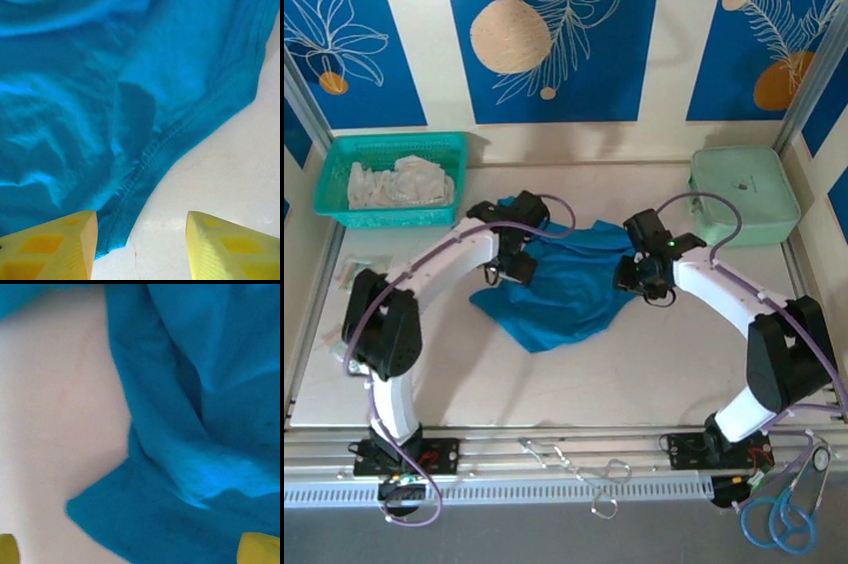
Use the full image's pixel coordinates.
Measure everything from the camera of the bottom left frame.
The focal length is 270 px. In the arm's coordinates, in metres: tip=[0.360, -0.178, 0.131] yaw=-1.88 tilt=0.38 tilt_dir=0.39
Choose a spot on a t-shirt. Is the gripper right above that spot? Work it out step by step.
T-shirt: at (177, 516)
Where the gripper would land: (163, 474)
Offset right in the image ≈ 0.010 m
Offset up in the image ≈ -0.032 m
Image right, in the arm's axes = (cos(yaw), sin(yaw)) = (cos(-1.88), sin(-1.88)) = (-0.304, -0.953)
Image up, in the arm's axes = (-sin(yaw), cos(yaw)) = (0.953, -0.304)
Move = offset right × image right + offset up × image up = 0.010 × (-0.304, -0.953) + (-0.032) × (0.953, -0.304) = (-0.034, 0.000) m
Target = tip + move = (0.360, -0.178) + (-0.034, 0.000) = (0.326, -0.178) m
Distance to move = √((-0.034)² + 0.000²) = 0.034 m
Lined up (within 0.02 m)? 0.034 ≥ 0.02, so no
